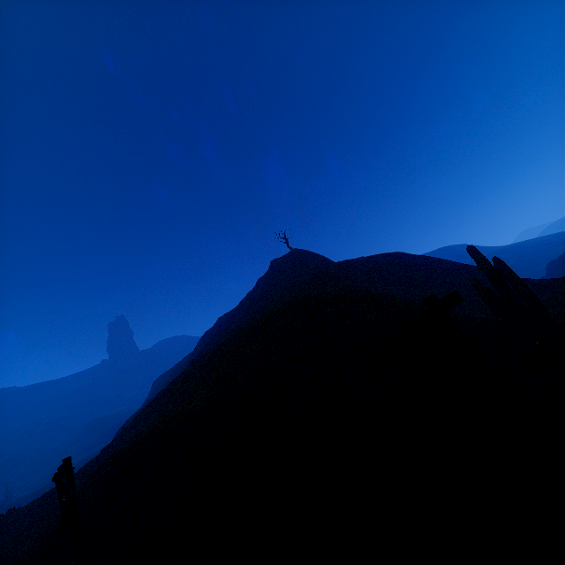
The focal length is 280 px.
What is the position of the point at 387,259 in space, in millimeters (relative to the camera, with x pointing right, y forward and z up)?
(11588, 31031, 2570)

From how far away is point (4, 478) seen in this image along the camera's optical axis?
246ft

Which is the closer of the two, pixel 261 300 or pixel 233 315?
pixel 261 300

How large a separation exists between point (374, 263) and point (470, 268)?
887 cm

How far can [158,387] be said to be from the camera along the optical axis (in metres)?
63.6

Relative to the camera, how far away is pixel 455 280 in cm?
2569

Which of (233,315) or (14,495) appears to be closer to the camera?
(233,315)

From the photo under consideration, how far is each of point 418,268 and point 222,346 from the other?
22118 millimetres

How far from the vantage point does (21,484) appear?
234ft

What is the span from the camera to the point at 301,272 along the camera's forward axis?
34.6m

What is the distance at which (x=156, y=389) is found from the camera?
2482 inches

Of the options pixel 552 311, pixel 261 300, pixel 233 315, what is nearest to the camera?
pixel 552 311

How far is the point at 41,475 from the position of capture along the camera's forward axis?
72.4 metres

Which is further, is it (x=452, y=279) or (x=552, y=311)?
(x=452, y=279)

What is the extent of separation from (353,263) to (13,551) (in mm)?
31491

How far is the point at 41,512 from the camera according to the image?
19.2m

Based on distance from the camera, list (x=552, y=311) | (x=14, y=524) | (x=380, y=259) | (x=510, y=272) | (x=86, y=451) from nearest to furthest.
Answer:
(x=510, y=272), (x=552, y=311), (x=14, y=524), (x=380, y=259), (x=86, y=451)

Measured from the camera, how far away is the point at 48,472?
237ft

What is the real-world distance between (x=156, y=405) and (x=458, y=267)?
3042cm

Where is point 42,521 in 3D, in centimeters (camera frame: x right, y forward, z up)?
(-1525, 1797, -1519)

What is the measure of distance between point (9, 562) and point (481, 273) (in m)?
38.5

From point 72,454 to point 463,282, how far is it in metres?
104

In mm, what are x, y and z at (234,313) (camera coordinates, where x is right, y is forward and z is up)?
(-6834, 40125, -4451)
